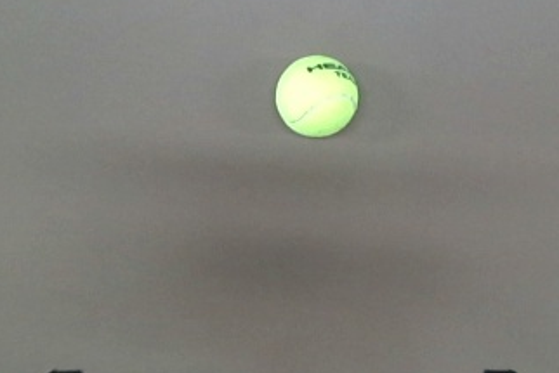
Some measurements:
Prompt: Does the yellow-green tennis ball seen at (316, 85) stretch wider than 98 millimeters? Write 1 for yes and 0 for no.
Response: 0

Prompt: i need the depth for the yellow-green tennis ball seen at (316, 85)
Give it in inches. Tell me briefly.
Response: The yellow-green tennis ball seen at (316, 85) has a depth from the camera of 20.4 inches.

